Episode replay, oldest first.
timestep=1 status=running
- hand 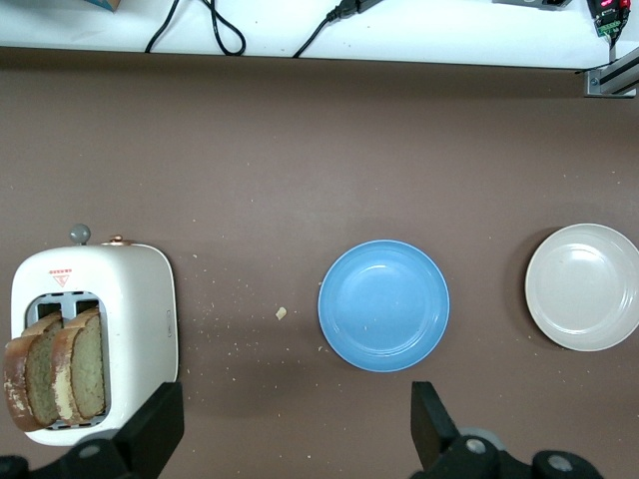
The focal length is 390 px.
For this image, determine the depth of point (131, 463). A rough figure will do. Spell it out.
eleven centimetres
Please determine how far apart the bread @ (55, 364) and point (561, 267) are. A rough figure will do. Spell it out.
sixty-eight centimetres
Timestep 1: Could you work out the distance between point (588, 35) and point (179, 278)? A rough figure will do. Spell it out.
seventy-seven centimetres
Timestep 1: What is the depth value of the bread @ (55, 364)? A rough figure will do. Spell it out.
thirty-six centimetres
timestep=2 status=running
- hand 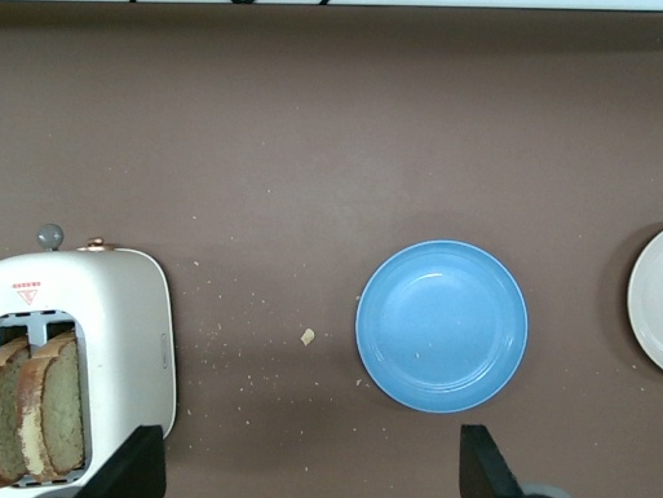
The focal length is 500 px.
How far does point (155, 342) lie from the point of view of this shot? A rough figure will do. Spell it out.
fifty-three centimetres
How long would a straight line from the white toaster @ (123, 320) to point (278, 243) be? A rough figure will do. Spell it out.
twenty centimetres
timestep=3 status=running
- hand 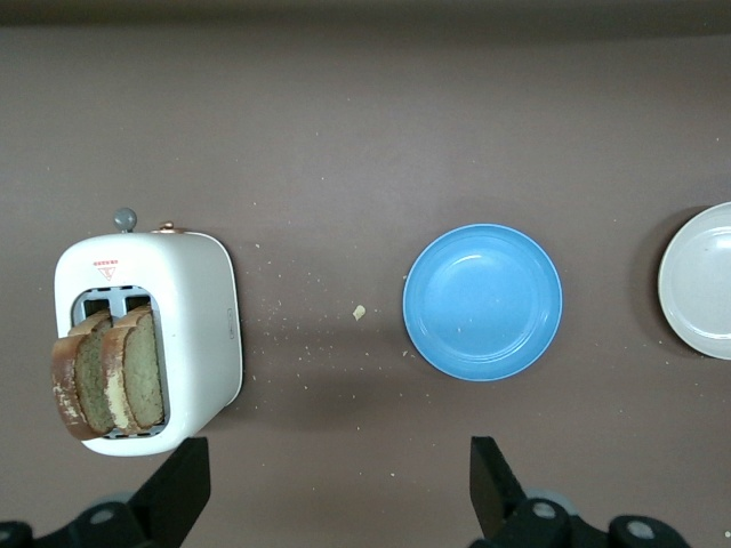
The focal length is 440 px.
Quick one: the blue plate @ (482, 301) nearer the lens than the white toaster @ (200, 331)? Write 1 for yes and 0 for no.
0
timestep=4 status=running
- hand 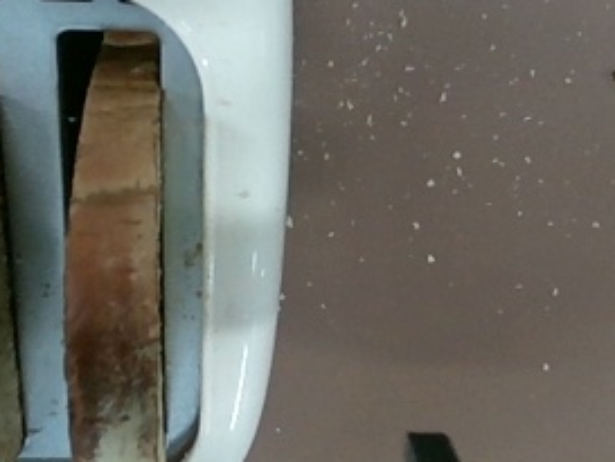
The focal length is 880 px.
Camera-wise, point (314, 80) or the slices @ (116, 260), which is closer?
the slices @ (116, 260)
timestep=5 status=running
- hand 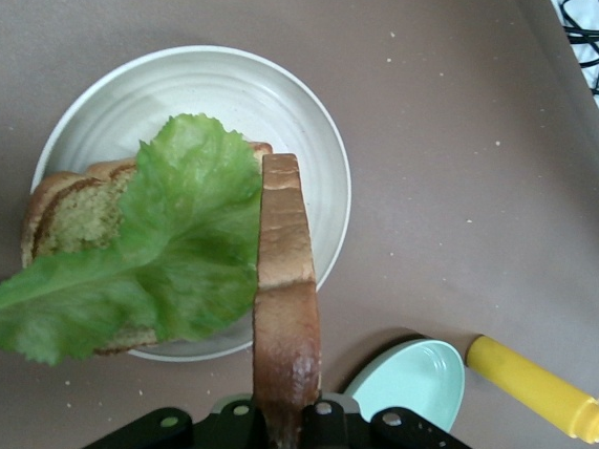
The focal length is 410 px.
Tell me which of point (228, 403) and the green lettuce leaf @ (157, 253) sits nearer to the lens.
point (228, 403)
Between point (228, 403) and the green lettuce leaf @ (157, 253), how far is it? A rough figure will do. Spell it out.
nine centimetres
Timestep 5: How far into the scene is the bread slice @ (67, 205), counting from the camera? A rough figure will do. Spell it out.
twenty centimetres
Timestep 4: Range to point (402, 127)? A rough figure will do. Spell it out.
thirty-nine centimetres
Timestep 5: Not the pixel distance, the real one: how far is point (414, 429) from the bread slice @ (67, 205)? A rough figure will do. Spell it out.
eighteen centimetres
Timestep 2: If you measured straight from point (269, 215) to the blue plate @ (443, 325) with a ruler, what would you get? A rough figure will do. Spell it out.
twenty-four centimetres
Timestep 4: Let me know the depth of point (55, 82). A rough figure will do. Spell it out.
twenty-one centimetres
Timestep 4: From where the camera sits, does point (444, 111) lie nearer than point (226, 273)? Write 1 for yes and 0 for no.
0
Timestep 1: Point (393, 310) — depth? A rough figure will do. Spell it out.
fifty-nine centimetres
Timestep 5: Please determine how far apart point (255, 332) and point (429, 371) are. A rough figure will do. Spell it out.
forty-one centimetres
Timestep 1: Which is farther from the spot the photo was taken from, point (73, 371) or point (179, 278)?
point (179, 278)
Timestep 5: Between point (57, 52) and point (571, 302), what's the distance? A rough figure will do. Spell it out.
seventy-six centimetres
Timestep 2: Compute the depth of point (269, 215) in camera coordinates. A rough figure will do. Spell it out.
sixty centimetres
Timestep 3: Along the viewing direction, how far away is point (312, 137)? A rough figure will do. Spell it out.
fifty-six centimetres
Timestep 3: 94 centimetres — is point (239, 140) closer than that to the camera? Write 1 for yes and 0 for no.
1
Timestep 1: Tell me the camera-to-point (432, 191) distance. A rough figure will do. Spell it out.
sixty-one centimetres
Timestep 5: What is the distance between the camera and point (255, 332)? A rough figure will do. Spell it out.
twelve centimetres
